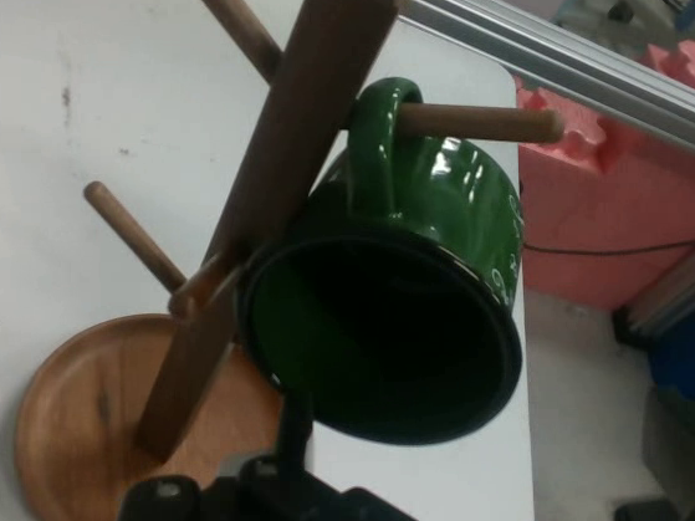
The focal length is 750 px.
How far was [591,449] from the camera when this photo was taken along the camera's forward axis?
1.280 metres

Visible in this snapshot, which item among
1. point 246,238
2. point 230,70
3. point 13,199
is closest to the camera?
point 246,238

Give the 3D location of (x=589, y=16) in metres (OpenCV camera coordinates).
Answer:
(0.688, -0.693, 2.144)

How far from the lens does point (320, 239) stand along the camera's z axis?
215 mm

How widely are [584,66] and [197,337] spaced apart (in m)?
0.826

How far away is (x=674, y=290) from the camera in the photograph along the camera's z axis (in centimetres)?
136.0

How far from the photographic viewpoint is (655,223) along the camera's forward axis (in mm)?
1284

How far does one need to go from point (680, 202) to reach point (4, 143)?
1.065 m

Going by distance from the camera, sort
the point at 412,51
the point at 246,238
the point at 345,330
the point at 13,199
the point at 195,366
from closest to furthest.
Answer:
the point at 246,238 → the point at 345,330 → the point at 195,366 → the point at 13,199 → the point at 412,51

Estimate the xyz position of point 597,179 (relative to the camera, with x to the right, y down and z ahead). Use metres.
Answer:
(0.405, -0.131, 1.218)

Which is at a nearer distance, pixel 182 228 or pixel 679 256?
pixel 182 228

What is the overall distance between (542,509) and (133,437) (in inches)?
36.00

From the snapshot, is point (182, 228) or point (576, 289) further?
point (576, 289)

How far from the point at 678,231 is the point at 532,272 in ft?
0.849

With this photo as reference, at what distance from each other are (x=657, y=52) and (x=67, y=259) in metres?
1.016

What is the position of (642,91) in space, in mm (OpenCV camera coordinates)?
(399, -229, 1021)

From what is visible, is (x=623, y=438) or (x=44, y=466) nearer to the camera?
(x=44, y=466)

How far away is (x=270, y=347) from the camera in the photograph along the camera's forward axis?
10.21 inches

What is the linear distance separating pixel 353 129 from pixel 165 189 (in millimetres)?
355

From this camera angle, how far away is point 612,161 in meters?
1.194

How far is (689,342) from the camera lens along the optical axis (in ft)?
4.544

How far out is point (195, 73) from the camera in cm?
62.2

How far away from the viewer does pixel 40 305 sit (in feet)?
1.499
